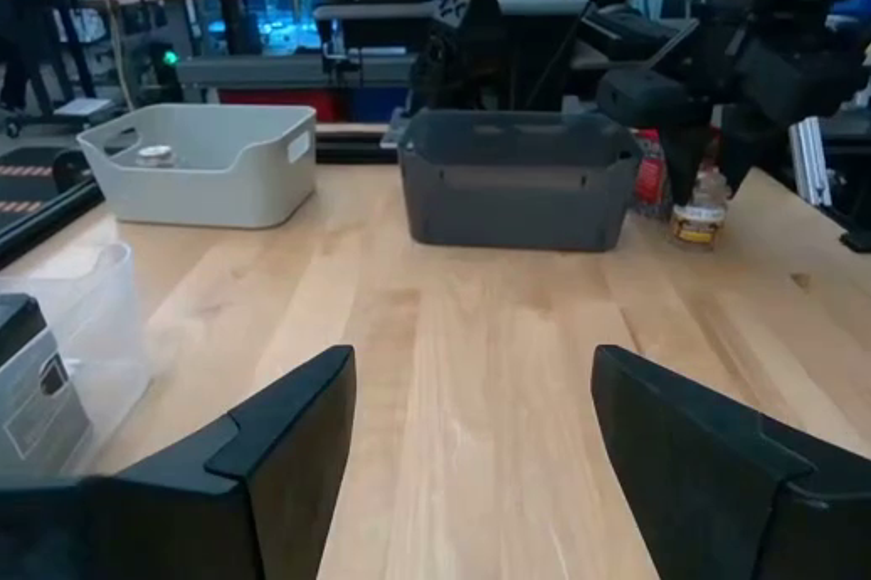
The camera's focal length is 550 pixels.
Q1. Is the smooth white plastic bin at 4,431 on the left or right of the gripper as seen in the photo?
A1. left

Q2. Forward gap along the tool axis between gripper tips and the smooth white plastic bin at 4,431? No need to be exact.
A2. Approximately 9 centimeters.

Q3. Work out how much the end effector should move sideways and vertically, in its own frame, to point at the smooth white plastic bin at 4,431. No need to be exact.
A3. 18 centimeters left; 8 centimeters down.

